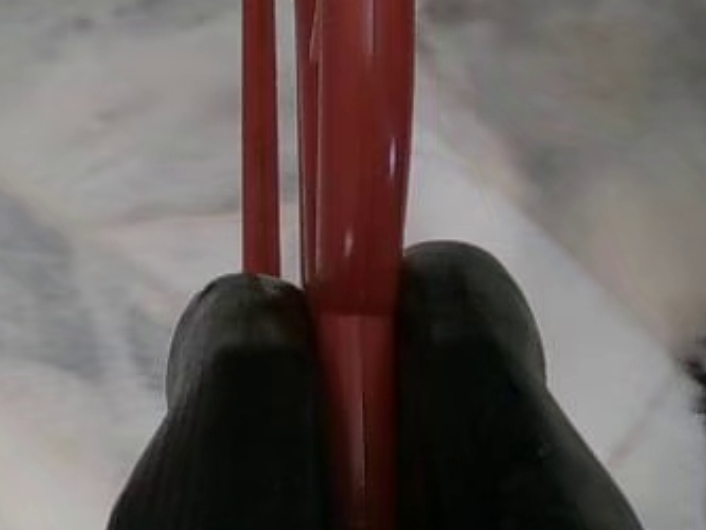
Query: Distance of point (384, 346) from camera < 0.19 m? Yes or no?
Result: yes
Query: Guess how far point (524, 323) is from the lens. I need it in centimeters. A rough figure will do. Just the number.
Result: 8
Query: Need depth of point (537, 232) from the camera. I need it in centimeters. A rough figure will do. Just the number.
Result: 64
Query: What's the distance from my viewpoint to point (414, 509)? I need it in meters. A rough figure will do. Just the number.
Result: 0.07
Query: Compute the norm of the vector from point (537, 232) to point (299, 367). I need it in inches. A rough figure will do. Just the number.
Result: 23
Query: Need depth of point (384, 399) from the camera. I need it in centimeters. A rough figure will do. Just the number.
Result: 7
